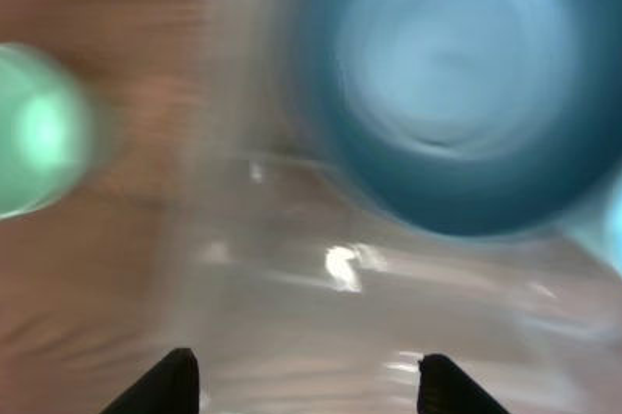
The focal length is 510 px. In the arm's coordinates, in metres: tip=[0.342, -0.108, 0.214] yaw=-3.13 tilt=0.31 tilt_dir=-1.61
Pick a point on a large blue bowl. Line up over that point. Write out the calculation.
Large blue bowl: pixel (491, 19)
Going straight down, the gripper lands at: (306, 197)
Gap right in the image ≈ 0.102 m
Gap up in the image ≈ 0.103 m
Image right, in the arm's axes = (cos(yaw), sin(yaw)) = (cos(-3.13), sin(-3.13)) = (-1.000, -0.012)
Image up, in the arm's axes = (-sin(yaw), cos(yaw)) = (0.012, -1.000)
Move = gap right × image right + gap up × image up = 0.102 × (-1.000, -0.012) + 0.103 × (0.012, -1.000) = (-0.101, -0.104) m
New position = tip + move = (0.342, -0.108) + (-0.101, -0.104) = (0.241, -0.212) m
Distance to move = √((-0.101)² + (-0.104)²) = 0.145 m
Already lined up (within 0.02 m)? 0.145 ≥ 0.02, so no
